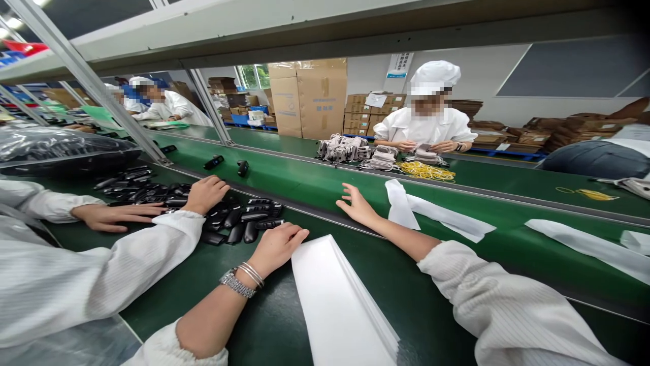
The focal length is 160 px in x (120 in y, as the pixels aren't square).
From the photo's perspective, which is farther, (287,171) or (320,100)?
(320,100)

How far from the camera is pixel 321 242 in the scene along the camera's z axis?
0.343m

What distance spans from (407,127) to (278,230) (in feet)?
3.375

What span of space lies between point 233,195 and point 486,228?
0.692 meters

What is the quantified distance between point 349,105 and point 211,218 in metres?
3.168

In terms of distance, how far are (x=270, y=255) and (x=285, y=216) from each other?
16.1 cm

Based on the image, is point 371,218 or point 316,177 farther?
point 316,177

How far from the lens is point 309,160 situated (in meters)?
0.767

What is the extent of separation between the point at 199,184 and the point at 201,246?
0.203m

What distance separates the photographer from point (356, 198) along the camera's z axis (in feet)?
1.331

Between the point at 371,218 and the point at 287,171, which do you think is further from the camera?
the point at 287,171

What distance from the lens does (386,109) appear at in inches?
108.99

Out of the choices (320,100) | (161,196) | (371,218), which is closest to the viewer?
(371,218)

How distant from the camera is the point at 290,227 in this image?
342 millimetres

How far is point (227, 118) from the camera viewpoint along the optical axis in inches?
179.09

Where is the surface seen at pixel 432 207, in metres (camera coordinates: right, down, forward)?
(0.294, 0.081, 0.422)

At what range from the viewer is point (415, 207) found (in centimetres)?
45.1

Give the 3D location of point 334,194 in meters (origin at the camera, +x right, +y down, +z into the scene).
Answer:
(0.043, 0.046, 0.526)

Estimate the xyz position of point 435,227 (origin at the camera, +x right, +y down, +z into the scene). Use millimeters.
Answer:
(292, 147, 409)

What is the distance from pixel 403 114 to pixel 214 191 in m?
1.046

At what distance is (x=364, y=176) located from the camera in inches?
25.32

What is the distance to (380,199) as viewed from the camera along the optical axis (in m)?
0.552

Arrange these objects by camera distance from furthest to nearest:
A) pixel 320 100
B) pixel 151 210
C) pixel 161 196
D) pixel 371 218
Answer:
1. pixel 320 100
2. pixel 161 196
3. pixel 151 210
4. pixel 371 218
